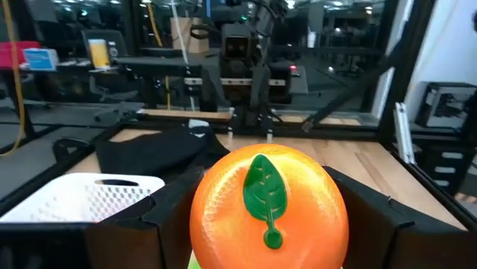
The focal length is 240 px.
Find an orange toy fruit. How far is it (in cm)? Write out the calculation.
Pixel: (269, 217)
Edges: (192, 206), (344, 206)
Apparent size = 344 - 192 = 152 px
Physical size ≈ 4.8 cm
Distance from the camera = focal length × physical size / apparent size = 240 × 4.8 / 152 = 7.6 cm
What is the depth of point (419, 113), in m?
3.14
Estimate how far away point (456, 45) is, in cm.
276.7
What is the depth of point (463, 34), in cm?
270.4
